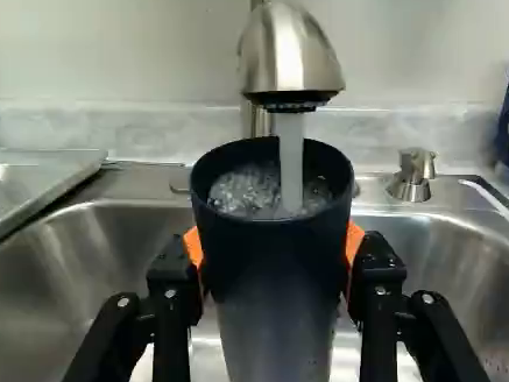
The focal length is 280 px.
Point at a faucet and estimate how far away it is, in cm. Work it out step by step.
Pixel: (410, 183)
Opposite edges: (406, 201), (417, 148)
Size in the image = sqrt((417 - 406)^2 + (201 - 148)^2) = 54 px
Physical size: about 6.6 cm
Distance = focal length * physical size / size in the image = 280 * 6.6 / 54 = 34.2 cm
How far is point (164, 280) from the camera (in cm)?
12.0
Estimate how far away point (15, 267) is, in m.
0.294
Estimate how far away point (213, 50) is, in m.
0.417
